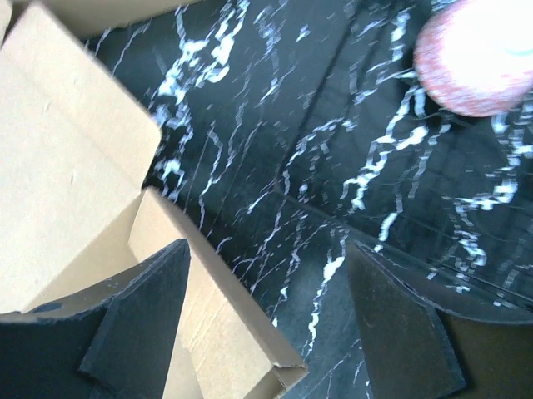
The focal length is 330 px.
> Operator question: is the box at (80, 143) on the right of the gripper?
nope
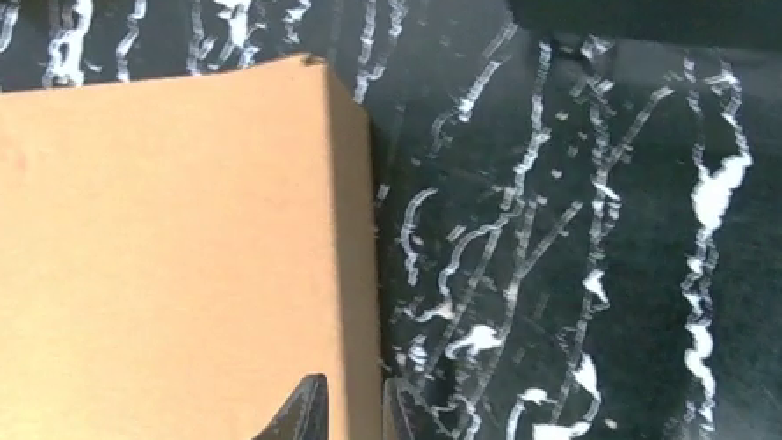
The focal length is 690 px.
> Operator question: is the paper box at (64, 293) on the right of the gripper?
nope
